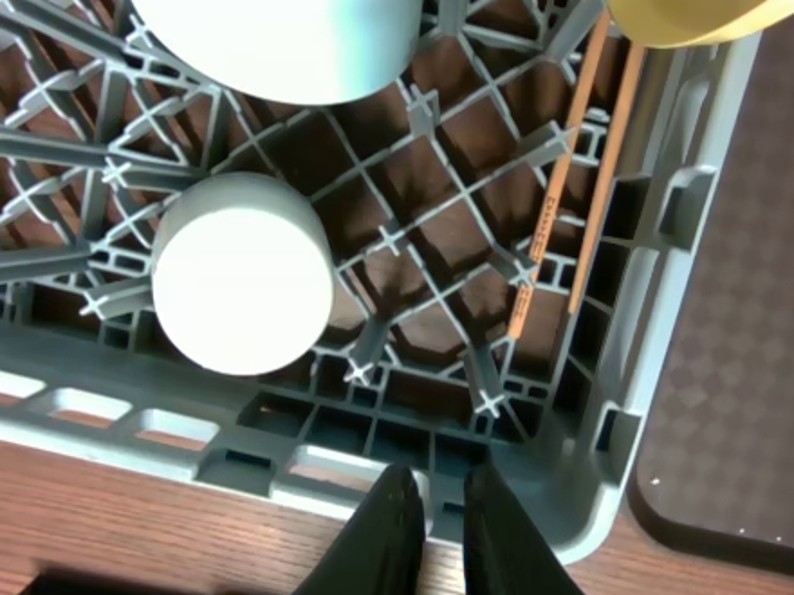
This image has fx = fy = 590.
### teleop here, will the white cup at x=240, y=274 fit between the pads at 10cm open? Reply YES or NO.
YES

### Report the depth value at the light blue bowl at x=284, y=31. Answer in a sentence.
Measured from the camera, the light blue bowl at x=284, y=31 is 0.199m away.

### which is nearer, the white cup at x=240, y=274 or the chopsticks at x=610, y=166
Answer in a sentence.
Between the white cup at x=240, y=274 and the chopsticks at x=610, y=166, the one more in the foreground is the white cup.

